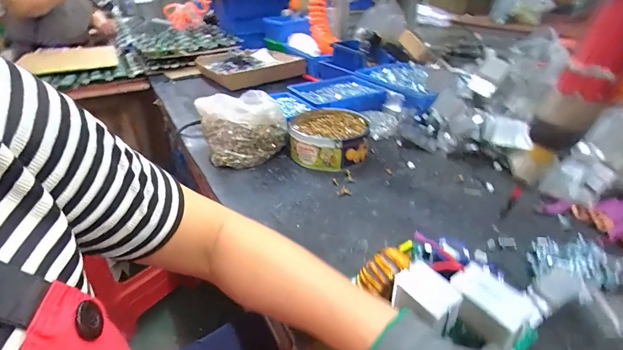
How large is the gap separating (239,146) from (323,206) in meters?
0.19

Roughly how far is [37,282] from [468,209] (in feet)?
1.58

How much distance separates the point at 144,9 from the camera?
227.7 centimetres

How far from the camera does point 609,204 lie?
1.563 feet

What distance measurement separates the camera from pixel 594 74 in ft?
0.79

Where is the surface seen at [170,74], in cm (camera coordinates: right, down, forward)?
(-48.4, -34.6, 114.5)

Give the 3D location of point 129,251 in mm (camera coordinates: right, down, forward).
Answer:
(-152, 64, 278)

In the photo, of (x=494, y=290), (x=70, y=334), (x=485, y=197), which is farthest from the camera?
(x=485, y=197)

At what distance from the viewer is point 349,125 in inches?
24.92

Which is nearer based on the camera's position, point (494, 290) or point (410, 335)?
point (410, 335)

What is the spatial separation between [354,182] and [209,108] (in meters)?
0.28

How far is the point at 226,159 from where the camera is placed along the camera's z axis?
0.59m

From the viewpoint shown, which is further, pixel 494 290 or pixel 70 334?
pixel 494 290

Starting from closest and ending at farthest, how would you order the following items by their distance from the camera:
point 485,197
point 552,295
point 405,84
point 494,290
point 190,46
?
point 494,290
point 552,295
point 485,197
point 405,84
point 190,46

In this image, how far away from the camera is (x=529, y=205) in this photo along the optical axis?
0.48 m

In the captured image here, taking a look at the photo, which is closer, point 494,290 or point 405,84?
point 494,290

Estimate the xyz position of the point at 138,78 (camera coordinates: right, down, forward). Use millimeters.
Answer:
(-621, -346, 1198)

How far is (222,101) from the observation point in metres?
0.57

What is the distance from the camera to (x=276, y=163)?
1.962ft

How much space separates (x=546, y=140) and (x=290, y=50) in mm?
1009

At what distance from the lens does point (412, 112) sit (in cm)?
71.4

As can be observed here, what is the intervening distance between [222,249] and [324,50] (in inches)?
40.46

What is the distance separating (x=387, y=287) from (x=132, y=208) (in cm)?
22.9
